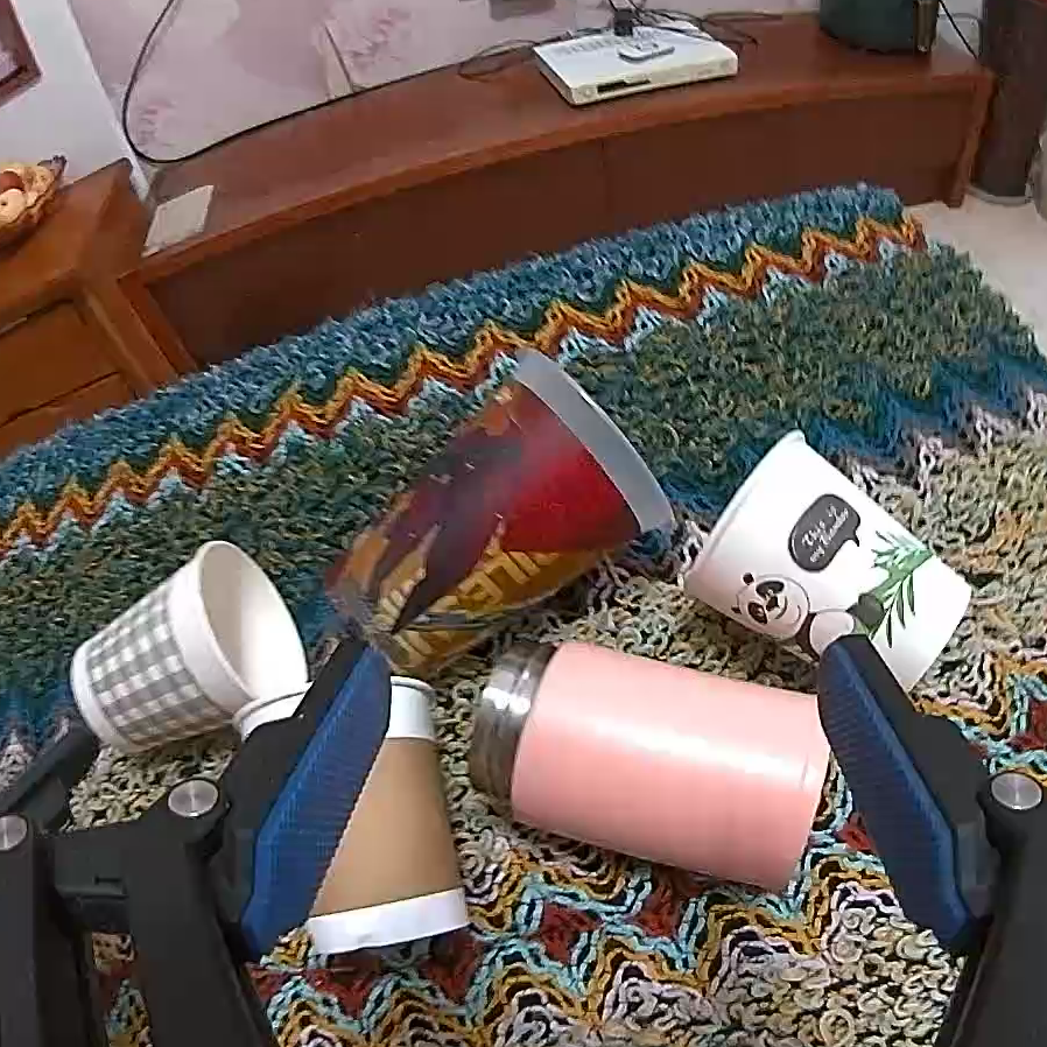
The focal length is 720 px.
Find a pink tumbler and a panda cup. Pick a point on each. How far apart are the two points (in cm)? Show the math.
Pink tumbler: pixel (644, 758), depth ≈ 19.1 cm
Panda cup: pixel (800, 559), depth ≈ 22.2 cm
Offset in the image plane ≈ 7.3 cm
Depth offset = 22.2 − 19.1 = 3.1 cm
Distance = √(offset in the image plane² + depth offset²) = √(7.3² + 3.1²) = 7.9 cm
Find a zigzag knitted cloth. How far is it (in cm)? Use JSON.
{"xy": [611, 1000], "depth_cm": 19.4}
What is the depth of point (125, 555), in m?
0.313
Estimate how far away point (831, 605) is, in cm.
21.9
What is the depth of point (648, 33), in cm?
120.8
